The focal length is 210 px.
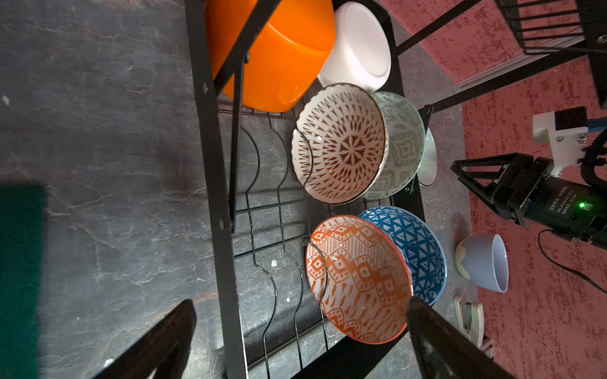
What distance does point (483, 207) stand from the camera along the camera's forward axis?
0.649 m

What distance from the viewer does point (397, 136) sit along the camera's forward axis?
0.914 feet

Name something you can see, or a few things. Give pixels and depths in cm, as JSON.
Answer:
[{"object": "pale blue-grey cup", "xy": [486, 262], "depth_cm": 45.4}]

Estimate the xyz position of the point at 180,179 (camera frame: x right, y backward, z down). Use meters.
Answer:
(-0.110, -0.195, -0.007)

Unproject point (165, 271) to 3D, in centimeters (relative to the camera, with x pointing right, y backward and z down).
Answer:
(-11.5, -18.0, 6.6)

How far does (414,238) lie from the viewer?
0.235 m

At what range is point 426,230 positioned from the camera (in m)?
0.226

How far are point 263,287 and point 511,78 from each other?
33.2 cm

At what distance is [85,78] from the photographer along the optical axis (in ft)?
0.540

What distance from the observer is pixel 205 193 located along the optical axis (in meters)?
0.206

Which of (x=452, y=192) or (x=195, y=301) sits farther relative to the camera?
(x=452, y=192)

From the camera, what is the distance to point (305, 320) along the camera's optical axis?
254mm

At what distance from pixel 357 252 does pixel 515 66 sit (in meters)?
0.781

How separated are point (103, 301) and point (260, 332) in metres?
0.137

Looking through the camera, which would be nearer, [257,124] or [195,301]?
[195,301]

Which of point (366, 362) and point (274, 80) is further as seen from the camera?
point (366, 362)

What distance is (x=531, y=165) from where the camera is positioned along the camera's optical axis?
26.3cm

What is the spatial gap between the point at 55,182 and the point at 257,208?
154mm
